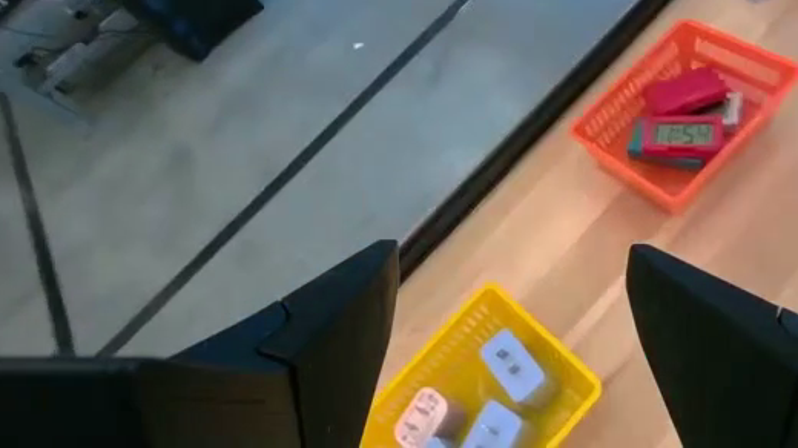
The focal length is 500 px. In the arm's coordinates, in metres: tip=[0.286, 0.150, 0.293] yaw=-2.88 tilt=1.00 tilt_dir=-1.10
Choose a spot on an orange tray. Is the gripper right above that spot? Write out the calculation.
Orange tray: pixel (689, 111)
Spot straight below the gripper: (616, 441)
Offset right in the image ≈ 0.107 m
Offset up in the image ≈ 0.248 m
Image right, in the arm's axes = (cos(yaw), sin(yaw)) = (cos(-2.88), sin(-2.88)) = (-0.966, -0.259)
Image up, in the arm's axes = (-sin(yaw), cos(yaw)) = (0.259, -0.966)
Move = offset right × image right + offset up × image up = 0.107 × (-0.966, -0.259) + 0.248 × (0.259, -0.966) = (-0.039, -0.267) m
Target = tip + move = (0.286, 0.150) + (-0.039, -0.267) = (0.247, -0.117) m
Length of the move = √((-0.039)² + (-0.267)²) = 0.270 m
Lined up (within 0.02 m)? 0.270 ≥ 0.02, so no
